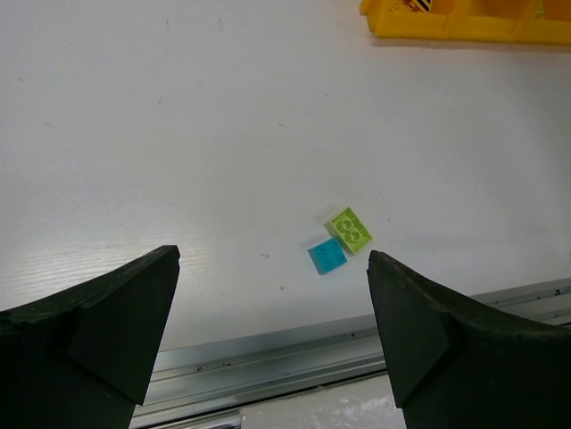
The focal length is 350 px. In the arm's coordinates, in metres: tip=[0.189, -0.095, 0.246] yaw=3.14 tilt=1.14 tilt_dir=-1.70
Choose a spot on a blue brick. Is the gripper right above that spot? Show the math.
Blue brick: at (327, 256)
Spot straight below the gripper: (222, 283)
Error right in the picture ≈ 0.113 m
Error up in the picture ≈ 0.031 m
Picture right, in the arm's axes = (cos(yaw), sin(yaw)) = (cos(3.14), sin(3.14)) = (-1.000, 0.002)
Picture up, in the arm's axes = (-sin(yaw), cos(yaw)) = (-0.002, -1.000)
Move = error right * picture right + error up * picture up = 0.113 * (-1.000, 0.002) + 0.031 * (-0.002, -1.000) = (-0.113, -0.031) m
Target = tip + move = (0.189, -0.095) + (-0.113, -0.031) = (0.076, -0.126) m
Distance to move = sqrt((-0.113)^2 + (-0.031)^2) = 0.117 m
Lined up (within 0.02 m)? 0.117 >= 0.02, so no
